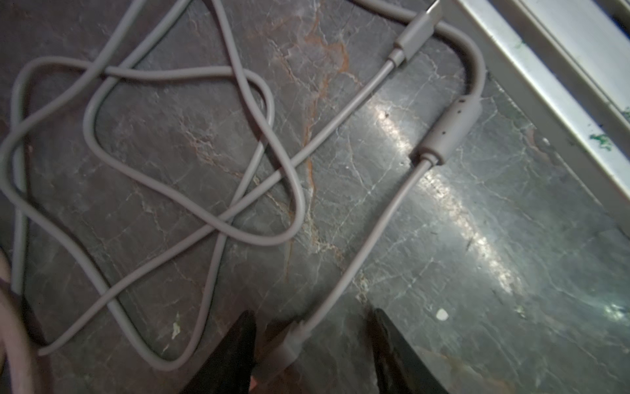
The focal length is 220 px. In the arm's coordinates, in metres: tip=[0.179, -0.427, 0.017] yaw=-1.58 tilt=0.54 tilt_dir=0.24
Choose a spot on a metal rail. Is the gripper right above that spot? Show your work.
Metal rail: at (561, 77)
Spot straight below the gripper: (313, 319)
Gap right in the image ≈ 0.106 m
Gap up in the image ≈ 0.097 m
Image right, in the arm's axes = (cos(yaw), sin(yaw)) = (cos(-1.58), sin(-1.58)) = (-0.009, -1.000)
Image up, in the arm's axes = (-sin(yaw), cos(yaw)) = (1.000, -0.009)
Move = gap right · image right + gap up · image up = 0.106 · (-0.009, -1.000) + 0.097 · (1.000, -0.009) = (0.096, -0.107) m
New position = tip + move = (0.179, -0.427) + (0.096, -0.107) = (0.275, -0.534) m
Distance to move = √(0.096² + (-0.107)²) = 0.144 m
Lined up (within 0.02 m)? 0.144 ≥ 0.02, so no
